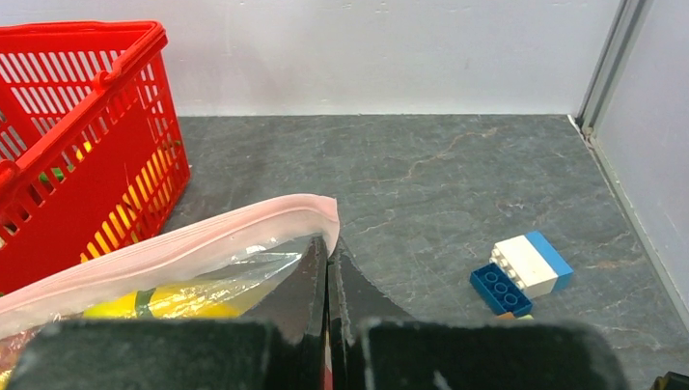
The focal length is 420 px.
How far into the scene is the spot at pixel (x=375, y=254), counting from the camera, in centimeters? 53.0
How far is the spot at pixel (x=251, y=65) from where the picture was taken, in centimeters? 75.2
Tell me the distance from the viewpoint to the spot at pixel (x=292, y=292). (in centimeters) 9.2
